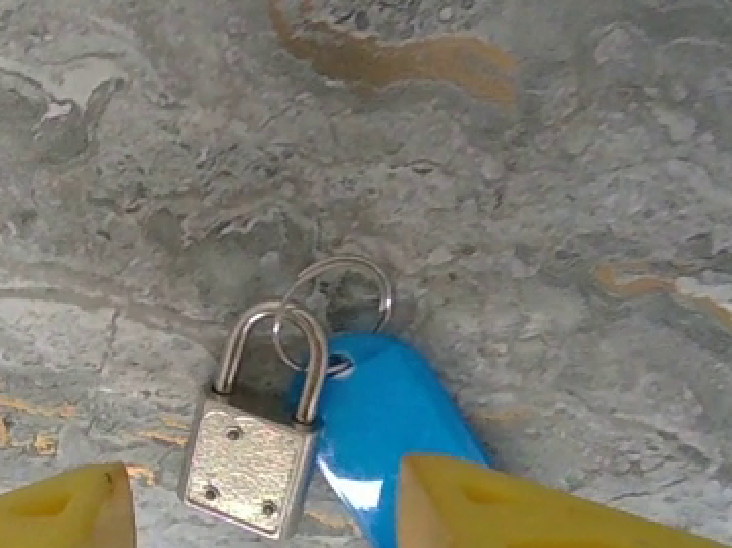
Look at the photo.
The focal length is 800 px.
whats the distance to the small padlock at pixel x=251, y=461 from the gripper fingers
Measure in m.
0.019 metres
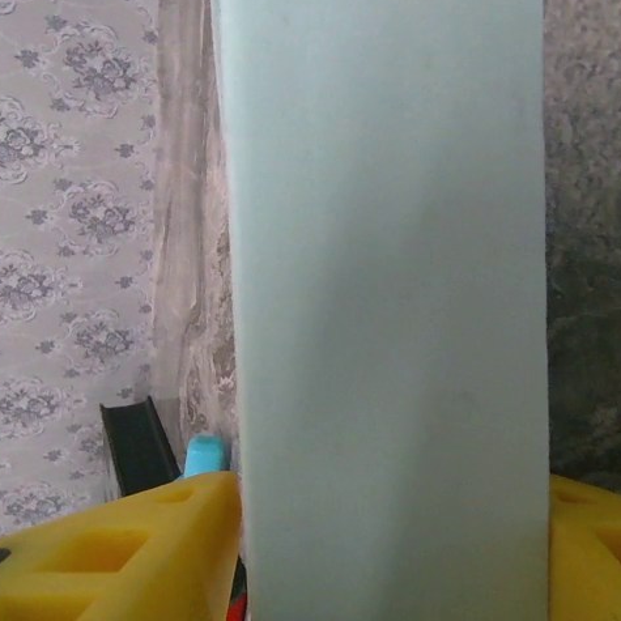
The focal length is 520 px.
whats the distance to the box at pixel x=383, y=309 from the gripper fingers
Measure in m.
0.045 metres
